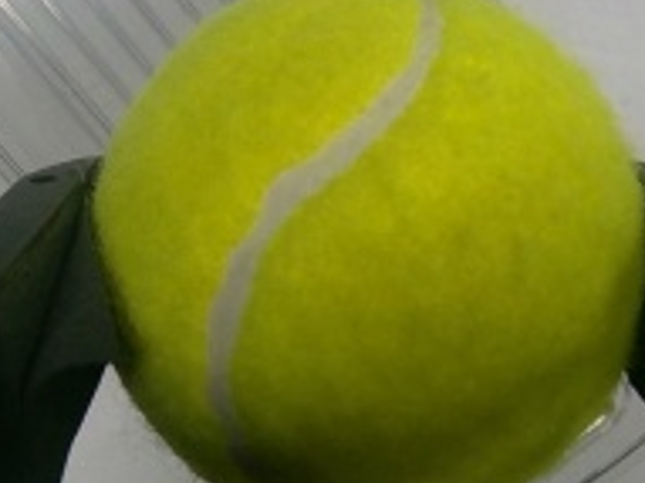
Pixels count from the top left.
What's nearer the camera in this picture, the spot at (450,173) or the spot at (150,28)?
The spot at (450,173)
Find the tennis ball and give the pixel. Don't guess: give "None" if it isn't shown.
(373,244)
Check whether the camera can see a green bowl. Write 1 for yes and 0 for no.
0
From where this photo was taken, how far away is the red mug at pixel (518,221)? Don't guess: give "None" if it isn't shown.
None
How far is the spot at (629,103) from where the picture was taken?
225 millimeters
